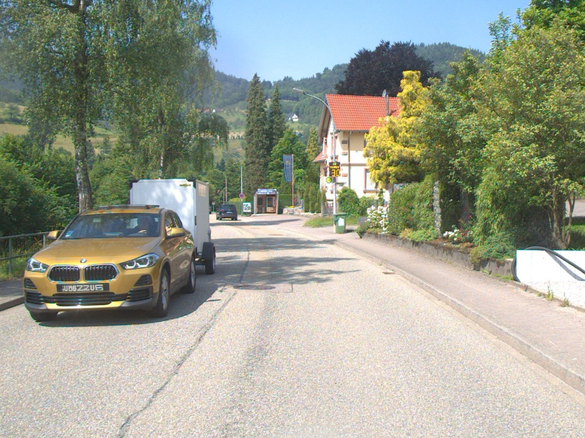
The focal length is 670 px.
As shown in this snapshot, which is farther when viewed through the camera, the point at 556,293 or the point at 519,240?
the point at 519,240

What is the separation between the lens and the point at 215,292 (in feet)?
40.3

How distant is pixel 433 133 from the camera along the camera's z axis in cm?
1737

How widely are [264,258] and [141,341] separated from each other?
481 inches

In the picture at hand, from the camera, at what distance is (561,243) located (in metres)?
12.6

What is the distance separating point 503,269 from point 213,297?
18.1ft

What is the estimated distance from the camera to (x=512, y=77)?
11.8m

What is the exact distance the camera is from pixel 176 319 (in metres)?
9.39

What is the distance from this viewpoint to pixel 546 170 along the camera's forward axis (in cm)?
1151

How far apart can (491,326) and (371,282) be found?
539 cm

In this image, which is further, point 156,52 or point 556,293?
point 156,52

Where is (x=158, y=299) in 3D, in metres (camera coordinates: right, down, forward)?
(-1.85, 1.07, 9.46)

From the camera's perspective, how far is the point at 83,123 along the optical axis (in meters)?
21.3

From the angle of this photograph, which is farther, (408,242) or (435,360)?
(408,242)

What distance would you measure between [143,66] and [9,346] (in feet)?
50.4

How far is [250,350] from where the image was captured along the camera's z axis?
7.28 metres

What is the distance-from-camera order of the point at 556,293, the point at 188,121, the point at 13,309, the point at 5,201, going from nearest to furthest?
the point at 556,293, the point at 13,309, the point at 5,201, the point at 188,121

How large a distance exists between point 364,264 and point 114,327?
398 inches

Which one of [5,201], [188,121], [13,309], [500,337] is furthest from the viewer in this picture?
[188,121]

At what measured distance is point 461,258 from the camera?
15.7 meters

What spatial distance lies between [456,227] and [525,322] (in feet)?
31.7

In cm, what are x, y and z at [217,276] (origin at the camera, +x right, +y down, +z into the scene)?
(-167, 123, 1512)

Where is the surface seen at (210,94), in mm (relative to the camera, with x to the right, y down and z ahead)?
(-5868, -8530, 48634)
